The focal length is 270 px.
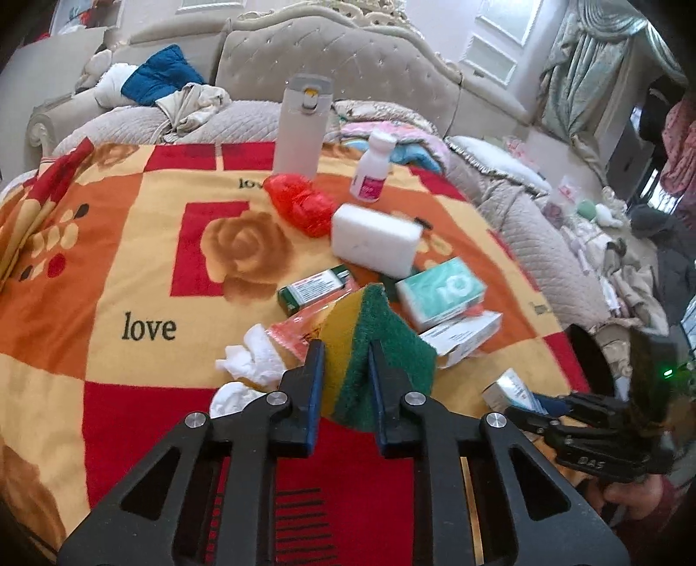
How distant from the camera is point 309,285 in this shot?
233 mm

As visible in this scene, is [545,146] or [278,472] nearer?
[278,472]

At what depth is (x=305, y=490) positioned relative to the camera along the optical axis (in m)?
0.14

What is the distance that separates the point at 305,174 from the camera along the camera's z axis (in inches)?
13.35

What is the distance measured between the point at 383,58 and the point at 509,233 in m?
1.14

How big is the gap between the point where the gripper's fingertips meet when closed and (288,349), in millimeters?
63

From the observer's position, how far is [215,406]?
0.424ft

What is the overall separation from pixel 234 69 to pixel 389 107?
2.940 ft

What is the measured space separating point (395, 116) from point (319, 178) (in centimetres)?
84.0

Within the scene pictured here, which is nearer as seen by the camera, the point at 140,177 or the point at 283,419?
the point at 283,419

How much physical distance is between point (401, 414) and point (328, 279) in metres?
0.18

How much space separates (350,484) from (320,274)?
0.583ft

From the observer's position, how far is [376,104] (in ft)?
3.31

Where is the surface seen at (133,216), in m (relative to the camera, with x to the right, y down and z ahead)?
(-0.265, -0.086, 0.252)

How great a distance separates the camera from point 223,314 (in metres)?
0.21

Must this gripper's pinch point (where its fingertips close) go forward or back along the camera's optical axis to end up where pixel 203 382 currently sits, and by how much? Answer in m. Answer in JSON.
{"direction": "forward", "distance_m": 0.041}

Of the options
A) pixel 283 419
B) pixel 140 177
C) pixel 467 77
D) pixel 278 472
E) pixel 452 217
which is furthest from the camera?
pixel 467 77

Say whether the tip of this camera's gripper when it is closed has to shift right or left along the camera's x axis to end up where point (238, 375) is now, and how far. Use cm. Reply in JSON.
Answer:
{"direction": "left", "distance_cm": 6.5}

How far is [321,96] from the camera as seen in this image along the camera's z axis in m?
0.26

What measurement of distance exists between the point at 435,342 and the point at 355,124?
1.03 m

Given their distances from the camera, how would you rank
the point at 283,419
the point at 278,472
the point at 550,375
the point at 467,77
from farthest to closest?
the point at 467,77 → the point at 550,375 → the point at 278,472 → the point at 283,419

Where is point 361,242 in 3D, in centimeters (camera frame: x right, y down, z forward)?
(1.7, -4.2, 26.6)

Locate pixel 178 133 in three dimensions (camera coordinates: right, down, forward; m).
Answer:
(-0.694, -0.632, 0.832)

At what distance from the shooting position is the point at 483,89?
1.31 meters

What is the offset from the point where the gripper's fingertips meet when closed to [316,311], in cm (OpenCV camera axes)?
(-2.0, -1.5, 6.6)

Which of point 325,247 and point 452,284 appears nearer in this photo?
point 452,284

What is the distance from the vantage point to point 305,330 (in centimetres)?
18.5
